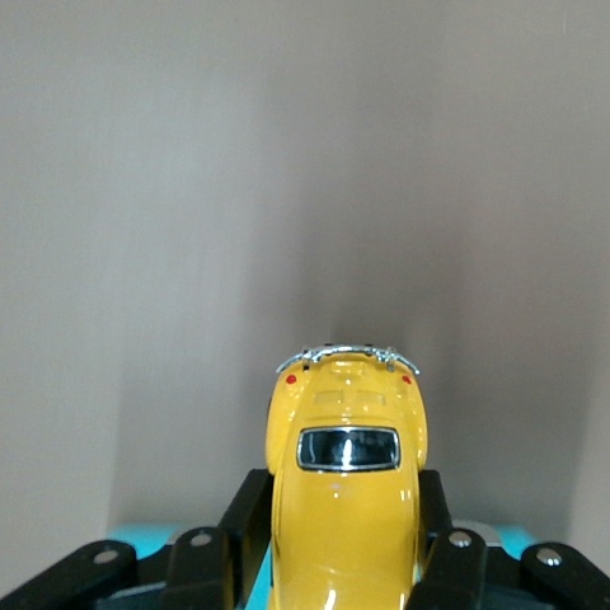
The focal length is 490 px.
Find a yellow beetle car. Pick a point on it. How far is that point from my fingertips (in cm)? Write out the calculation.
Where the fingertips would meet: at (342, 496), depth: about 16.4 cm
Yellow beetle car: at (346, 437), depth: about 13.0 cm
Ahead = object depth - fingertip depth = 13.0 - 16.4 = -3.4 cm
Right of the fingertips: about 0.3 cm
Down from the fingertips: about -2.9 cm
Straight-line distance = sqrt(ahead^2 + right^2 + down^2) = sqrt((-3.4)^2 + 0.3^2 + (-2.9)^2) = 4.5 cm
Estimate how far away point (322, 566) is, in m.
0.121
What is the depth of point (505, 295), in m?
0.349
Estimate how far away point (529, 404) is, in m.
0.365
